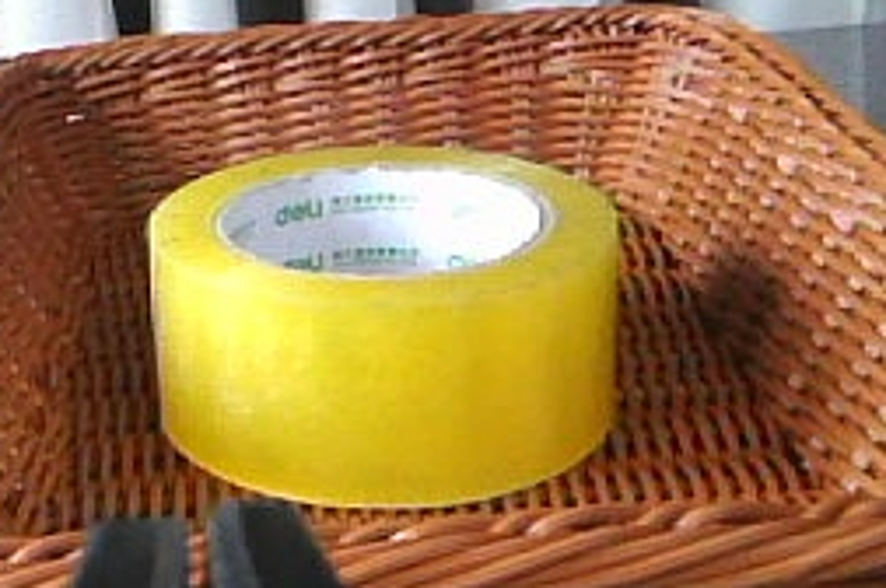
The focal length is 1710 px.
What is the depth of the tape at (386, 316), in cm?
38.7
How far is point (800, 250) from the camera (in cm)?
42.3
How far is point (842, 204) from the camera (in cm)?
41.3
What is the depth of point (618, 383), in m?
0.42
